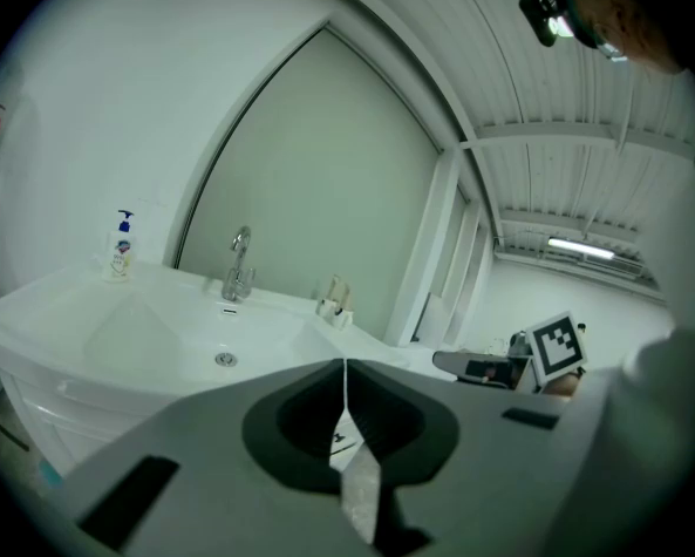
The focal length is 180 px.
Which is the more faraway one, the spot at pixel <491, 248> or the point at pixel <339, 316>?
The spot at pixel <491, 248>

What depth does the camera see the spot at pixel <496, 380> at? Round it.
Approximately 16cm

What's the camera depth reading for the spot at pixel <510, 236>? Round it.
Approximately 283cm

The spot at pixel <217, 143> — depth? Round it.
Approximately 49cm

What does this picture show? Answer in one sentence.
A wide-angle view from a gripper shows a white sink with a chrome faucet, a pump bottle on the counter and a large pale panel behind it, in a white room with a ribbed ceiling.

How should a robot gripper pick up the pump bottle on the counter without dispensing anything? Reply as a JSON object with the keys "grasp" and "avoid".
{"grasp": "close gently around the sides of the bottle's body and keep it upright", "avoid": "pressing down on the pump head or squeezing too hard"}

